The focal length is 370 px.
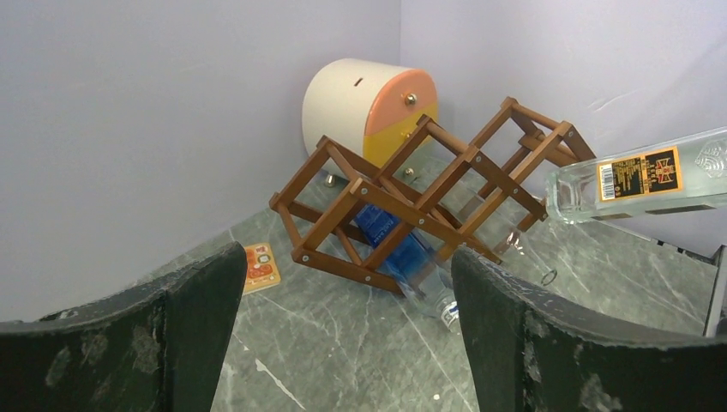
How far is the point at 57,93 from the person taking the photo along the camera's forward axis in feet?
1.490

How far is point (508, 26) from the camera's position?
0.700 m

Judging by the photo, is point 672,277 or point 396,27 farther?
point 396,27

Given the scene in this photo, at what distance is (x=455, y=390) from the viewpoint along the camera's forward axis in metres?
0.450

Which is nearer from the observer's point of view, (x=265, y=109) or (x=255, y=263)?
(x=255, y=263)

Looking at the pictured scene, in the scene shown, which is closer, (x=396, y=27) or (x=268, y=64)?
(x=268, y=64)

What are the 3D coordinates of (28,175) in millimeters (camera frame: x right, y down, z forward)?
(-423, -42, 464)

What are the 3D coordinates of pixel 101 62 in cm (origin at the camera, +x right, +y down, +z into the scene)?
(-33.9, -18.9, 47.5)

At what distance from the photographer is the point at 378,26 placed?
2.645 feet

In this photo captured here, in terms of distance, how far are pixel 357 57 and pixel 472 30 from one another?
0.794ft

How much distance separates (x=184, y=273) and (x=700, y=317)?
2.259ft

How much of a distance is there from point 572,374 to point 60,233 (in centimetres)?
64.2

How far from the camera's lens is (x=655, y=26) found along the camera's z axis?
22.07 inches

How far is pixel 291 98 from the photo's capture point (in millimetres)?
711

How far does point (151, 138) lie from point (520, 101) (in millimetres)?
677

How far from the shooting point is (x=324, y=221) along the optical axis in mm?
423

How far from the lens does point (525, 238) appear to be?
666mm

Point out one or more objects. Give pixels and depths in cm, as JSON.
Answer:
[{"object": "wine rack", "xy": [356, 184], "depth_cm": 40.6}]
